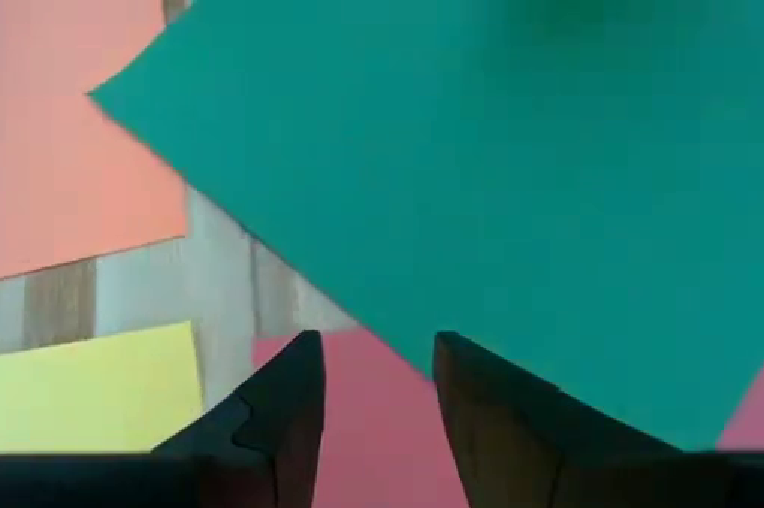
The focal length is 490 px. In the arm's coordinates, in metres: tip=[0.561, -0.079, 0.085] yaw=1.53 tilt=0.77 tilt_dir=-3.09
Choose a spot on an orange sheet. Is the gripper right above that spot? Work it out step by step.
Orange sheet: at (14, 187)
Going straight down, the gripper lands at: (382, 404)
Error right in the picture ≈ -0.176 m
Error up in the picture ≈ 0.103 m
Picture right, in the arm's axes = (cos(yaw), sin(yaw)) = (cos(1.53), sin(1.53)) = (0.041, 0.999)
Picture up, in the arm's axes = (-sin(yaw), cos(yaw)) = (-0.999, 0.041)
Move = error right × picture right + error up × picture up = -0.176 × (0.041, 0.999) + 0.103 × (-0.999, 0.041) = (-0.110, -0.172) m
Target = tip + move = (0.561, -0.079) + (-0.110, -0.172) = (0.451, -0.251) m
Distance to move = √((-0.110)² + (-0.172)²) = 0.204 m
Lined up (within 0.02 m)? 0.204 ≥ 0.02, so no
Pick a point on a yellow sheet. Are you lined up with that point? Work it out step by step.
Yellow sheet: at (99, 395)
Going straight down, the gripper lands at: (382, 404)
Error right in the picture ≈ -0.114 m
Error up in the picture ≈ 0.003 m
Picture right, in the arm's axes = (cos(yaw), sin(yaw)) = (cos(1.53), sin(1.53)) = (0.041, 0.999)
Picture up, in the arm's axes = (-sin(yaw), cos(yaw)) = (-0.999, 0.041)
Move = error right × picture right + error up × picture up = -0.114 × (0.041, 0.999) + 0.003 × (-0.999, 0.041) = (-0.008, -0.114) m
Target = tip + move = (0.561, -0.079) + (-0.008, -0.114) = (0.553, -0.193) m
Distance to move = √((-0.008)² + (-0.114)²) = 0.114 m
Lined up (within 0.02 m)? 0.114 ≥ 0.02, so no
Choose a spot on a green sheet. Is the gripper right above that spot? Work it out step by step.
Green sheet: at (522, 166)
Going straight down, the gripper lands at: (382, 404)
Error right in the picture ≈ 0.065 m
Error up in the picture ≈ 0.100 m
Picture right, in the arm's axes = (cos(yaw), sin(yaw)) = (cos(1.53), sin(1.53)) = (0.041, 0.999)
Picture up, in the arm's axes = (-sin(yaw), cos(yaw)) = (-0.999, 0.041)
Move = error right × picture right + error up × picture up = 0.065 × (0.041, 0.999) + 0.100 × (-0.999, 0.041) = (-0.097, 0.069) m
Target = tip + move = (0.561, -0.079) + (-0.097, 0.069) = (0.464, -0.010) m
Distance to move = √((-0.097)² + 0.069²) = 0.119 m
Lined up (within 0.02 m)? 0.119 ≥ 0.02, so no
